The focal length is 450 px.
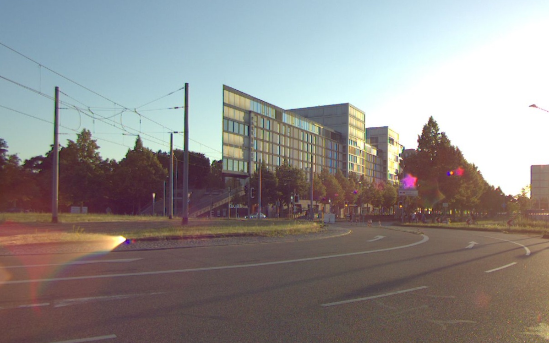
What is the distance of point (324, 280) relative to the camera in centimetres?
849

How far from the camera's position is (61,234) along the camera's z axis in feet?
56.0

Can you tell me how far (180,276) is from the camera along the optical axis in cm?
849

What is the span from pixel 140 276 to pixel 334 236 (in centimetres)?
1210

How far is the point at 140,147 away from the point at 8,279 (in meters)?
67.4

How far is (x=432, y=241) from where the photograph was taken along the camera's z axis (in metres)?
18.2

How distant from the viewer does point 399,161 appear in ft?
226

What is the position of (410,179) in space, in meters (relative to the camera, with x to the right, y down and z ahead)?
(20.55, 1.19, 67.34)

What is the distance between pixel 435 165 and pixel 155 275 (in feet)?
194

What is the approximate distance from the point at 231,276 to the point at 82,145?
229 feet

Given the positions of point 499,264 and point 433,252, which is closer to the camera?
point 499,264

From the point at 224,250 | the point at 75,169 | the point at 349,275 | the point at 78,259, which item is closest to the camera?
the point at 349,275

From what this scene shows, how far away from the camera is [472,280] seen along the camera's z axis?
8.65 metres

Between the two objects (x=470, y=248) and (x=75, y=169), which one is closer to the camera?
(x=470, y=248)

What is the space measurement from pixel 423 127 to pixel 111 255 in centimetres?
6155

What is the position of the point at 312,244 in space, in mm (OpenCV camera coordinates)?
(1348, 2437, 15570)

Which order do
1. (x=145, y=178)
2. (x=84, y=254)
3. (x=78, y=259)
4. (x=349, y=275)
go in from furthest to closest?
1. (x=145, y=178)
2. (x=84, y=254)
3. (x=78, y=259)
4. (x=349, y=275)

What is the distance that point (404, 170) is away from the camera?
6378 cm

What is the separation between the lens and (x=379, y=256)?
39.9ft

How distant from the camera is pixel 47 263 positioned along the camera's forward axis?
9.90m

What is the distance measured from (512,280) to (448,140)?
58308mm

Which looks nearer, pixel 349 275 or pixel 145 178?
pixel 349 275

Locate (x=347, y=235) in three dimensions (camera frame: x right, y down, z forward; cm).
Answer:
(329, 278, 1999)
